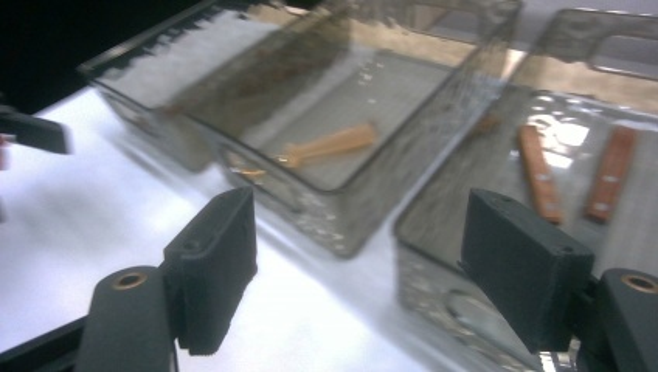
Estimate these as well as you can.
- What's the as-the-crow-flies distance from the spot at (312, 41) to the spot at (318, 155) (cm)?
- 13.6 cm.
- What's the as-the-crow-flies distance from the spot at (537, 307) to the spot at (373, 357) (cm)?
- 14.6 cm.
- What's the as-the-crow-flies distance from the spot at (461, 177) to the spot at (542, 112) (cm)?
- 15.1 cm.
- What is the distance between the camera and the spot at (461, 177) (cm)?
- 21.8 cm.
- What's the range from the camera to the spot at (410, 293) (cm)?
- 19.2 cm.
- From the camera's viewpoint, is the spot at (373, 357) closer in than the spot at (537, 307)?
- Nope.
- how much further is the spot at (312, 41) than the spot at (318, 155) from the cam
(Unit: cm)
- 5.1 cm.
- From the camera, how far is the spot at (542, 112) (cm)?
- 30.4 cm.
